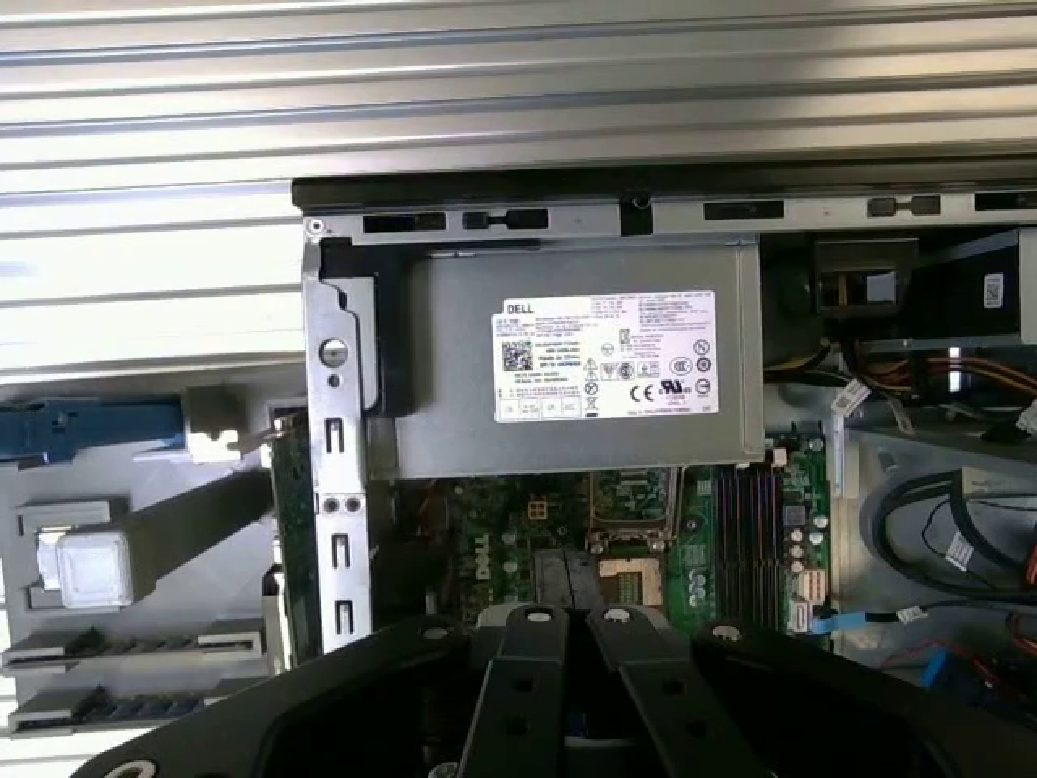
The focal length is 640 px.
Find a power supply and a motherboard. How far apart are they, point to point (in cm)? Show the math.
Power supply: at (577, 357), depth: about 22.3 cm
Motherboard: at (525, 519), depth: about 36.8 cm
Difference in the image plane: about 8.6 cm
Depth difference = 36.8 - 22.3 = 14.5 cm
Straight-line distance = sqrt(difference in the image plane^2 + depth difference^2) = sqrt(8.6^2 + 14.5^2) = 16.9 cm
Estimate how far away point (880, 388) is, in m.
0.339
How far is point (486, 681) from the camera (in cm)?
9.2
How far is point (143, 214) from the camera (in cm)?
37.2
